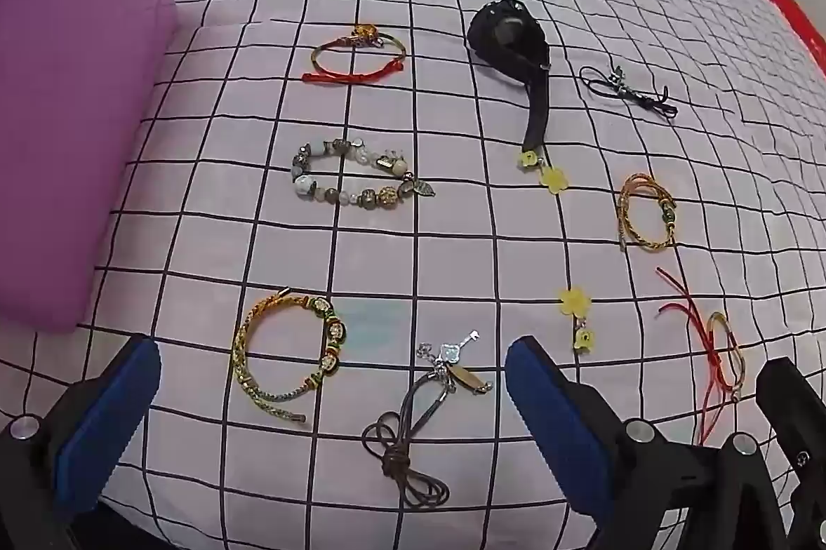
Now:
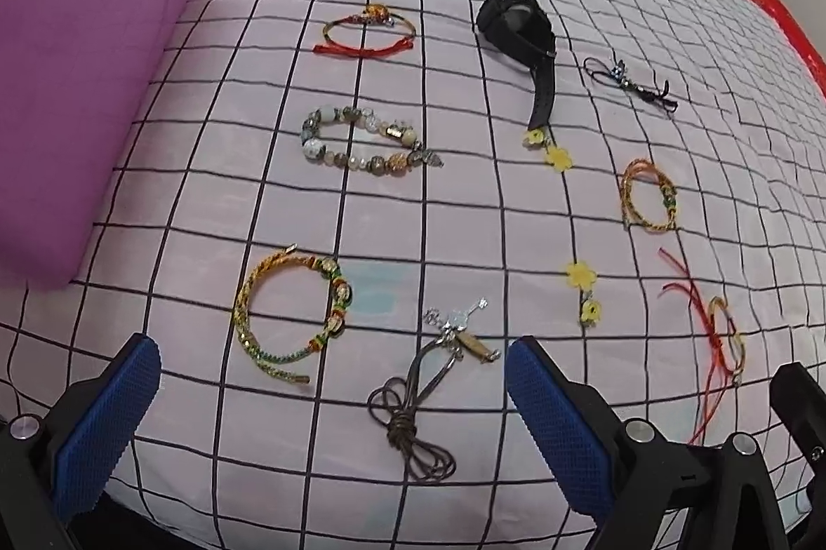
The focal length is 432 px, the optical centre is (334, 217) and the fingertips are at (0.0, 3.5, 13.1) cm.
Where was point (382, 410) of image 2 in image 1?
[376, 443]
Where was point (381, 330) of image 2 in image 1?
[374, 366]
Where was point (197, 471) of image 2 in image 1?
[206, 501]
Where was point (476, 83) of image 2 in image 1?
[468, 103]
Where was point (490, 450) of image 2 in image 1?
[483, 478]
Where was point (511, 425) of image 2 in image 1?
[503, 453]
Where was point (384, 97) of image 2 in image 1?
[374, 125]
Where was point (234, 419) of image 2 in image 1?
[237, 454]
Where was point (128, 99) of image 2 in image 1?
[120, 139]
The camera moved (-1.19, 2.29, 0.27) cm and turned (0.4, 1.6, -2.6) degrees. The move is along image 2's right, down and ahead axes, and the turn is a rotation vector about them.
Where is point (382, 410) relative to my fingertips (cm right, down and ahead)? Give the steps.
Match in image 1: (376, 443)
Lens distortion: too large to triangulate
Depth by eye ~ 19.3 cm
Right of the camera ~ 2.3 cm
Down from the camera ~ 9.3 cm
Offset = (right, down, depth) - fingertips = (2.3, 9.3, 19.3) - (0.0, 3.5, 13.1) = (2.3, 5.8, 6.2) cm
Between the fingers? no
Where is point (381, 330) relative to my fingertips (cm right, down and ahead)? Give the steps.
Match in image 1: (374, 366)
Lens distortion: too large to triangulate
Depth by eye ~ 21.1 cm
Right of the camera ~ 2.4 cm
Down from the camera ~ 5.7 cm
Offset = (right, down, depth) - fingertips = (2.4, 5.7, 21.1) - (0.0, 3.5, 13.1) = (2.4, 2.2, 8.0) cm
Between the fingers? no
